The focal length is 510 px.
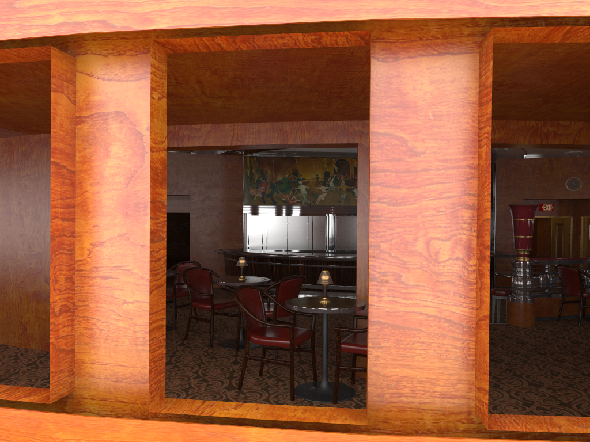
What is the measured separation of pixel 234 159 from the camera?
13659 millimetres

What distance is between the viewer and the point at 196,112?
4.19 m

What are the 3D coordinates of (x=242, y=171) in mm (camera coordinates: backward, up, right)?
(-13748, 1532, -1419)

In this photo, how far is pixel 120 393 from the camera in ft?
7.13

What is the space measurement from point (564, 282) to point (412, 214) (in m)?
6.03

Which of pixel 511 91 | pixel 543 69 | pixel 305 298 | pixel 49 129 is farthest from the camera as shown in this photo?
pixel 49 129

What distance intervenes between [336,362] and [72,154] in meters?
2.46

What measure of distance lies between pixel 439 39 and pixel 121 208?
57.5 inches

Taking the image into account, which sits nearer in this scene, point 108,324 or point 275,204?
point 108,324

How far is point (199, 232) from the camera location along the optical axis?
13.5 meters

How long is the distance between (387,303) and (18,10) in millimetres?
1853

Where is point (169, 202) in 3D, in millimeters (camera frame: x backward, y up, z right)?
(-13883, 702, -3405)

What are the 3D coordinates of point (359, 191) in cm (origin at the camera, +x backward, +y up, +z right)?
(-446, 32, 57)

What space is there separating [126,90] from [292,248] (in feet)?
39.5

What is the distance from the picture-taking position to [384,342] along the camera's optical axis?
2.02 metres

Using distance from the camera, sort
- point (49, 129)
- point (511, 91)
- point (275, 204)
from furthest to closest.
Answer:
point (275, 204), point (49, 129), point (511, 91)

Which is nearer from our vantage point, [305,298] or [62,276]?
[62,276]

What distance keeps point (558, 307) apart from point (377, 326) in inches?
249

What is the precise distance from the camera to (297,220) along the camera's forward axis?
14123 millimetres

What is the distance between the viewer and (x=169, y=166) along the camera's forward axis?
1317 cm

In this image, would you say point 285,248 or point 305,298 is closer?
point 305,298

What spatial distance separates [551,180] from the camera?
44.8 ft

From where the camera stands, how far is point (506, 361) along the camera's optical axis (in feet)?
16.6
